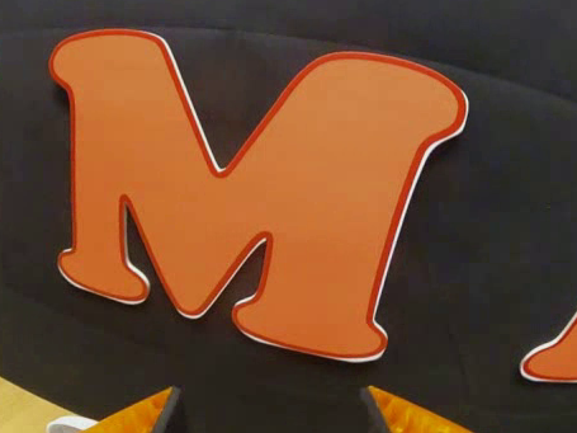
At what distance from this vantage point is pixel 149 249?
32.8 centimetres

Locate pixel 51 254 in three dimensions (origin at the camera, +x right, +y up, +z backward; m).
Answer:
(-0.242, -0.044, -0.366)

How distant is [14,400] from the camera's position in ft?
1.655

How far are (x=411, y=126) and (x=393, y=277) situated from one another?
0.126m

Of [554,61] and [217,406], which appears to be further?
[217,406]

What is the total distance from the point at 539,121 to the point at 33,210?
17.76 inches

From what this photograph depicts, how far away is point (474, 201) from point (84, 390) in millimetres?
511

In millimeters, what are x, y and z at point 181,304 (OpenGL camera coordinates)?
(-93, -87, -343)

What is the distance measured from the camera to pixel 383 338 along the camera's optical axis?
0.317 m

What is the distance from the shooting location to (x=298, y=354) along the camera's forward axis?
1.117 feet

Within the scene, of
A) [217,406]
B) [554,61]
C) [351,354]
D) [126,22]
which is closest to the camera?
[554,61]

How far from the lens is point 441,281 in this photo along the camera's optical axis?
29.4 centimetres

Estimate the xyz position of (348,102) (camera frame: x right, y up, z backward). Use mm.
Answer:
(40, 86, -260)

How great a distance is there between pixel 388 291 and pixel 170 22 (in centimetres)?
28.6

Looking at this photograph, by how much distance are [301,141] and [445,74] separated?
113mm

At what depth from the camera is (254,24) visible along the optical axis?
0.847 ft

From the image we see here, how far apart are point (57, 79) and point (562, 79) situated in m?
0.400

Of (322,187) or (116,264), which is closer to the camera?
(322,187)

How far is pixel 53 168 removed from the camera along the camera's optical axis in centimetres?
33.0

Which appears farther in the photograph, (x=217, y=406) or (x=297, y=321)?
(x=217, y=406)

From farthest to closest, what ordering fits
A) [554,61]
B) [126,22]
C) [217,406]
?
[217,406] → [126,22] → [554,61]

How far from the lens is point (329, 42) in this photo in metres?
0.253

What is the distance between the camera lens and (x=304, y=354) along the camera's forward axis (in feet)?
1.112
